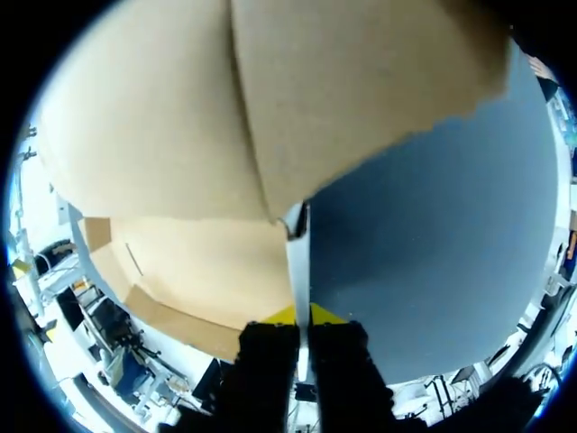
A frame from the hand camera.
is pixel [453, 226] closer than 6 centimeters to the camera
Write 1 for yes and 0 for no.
0
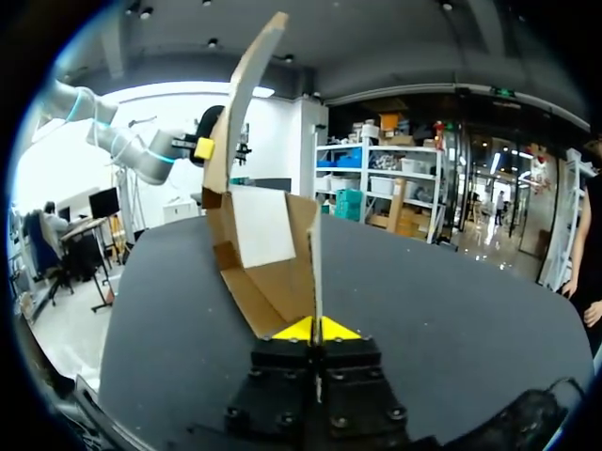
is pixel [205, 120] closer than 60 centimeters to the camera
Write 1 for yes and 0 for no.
1
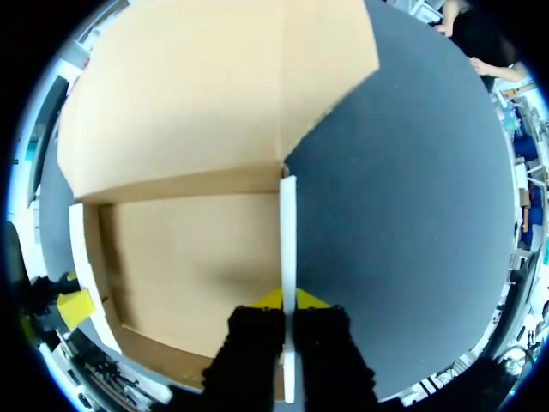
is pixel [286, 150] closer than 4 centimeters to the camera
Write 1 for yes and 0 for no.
0
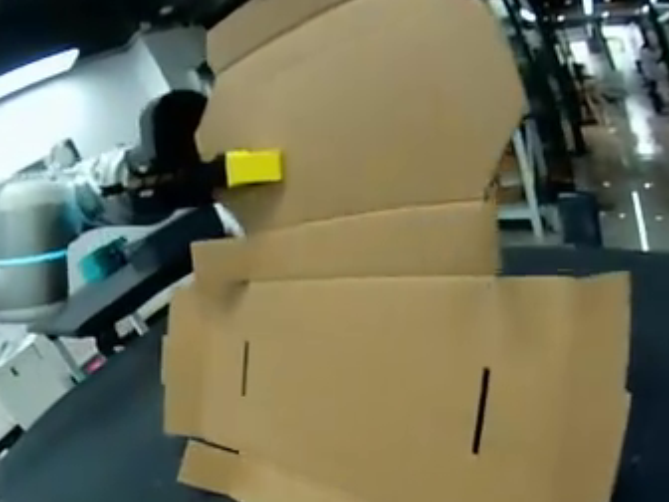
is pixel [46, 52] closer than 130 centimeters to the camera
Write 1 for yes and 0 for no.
0
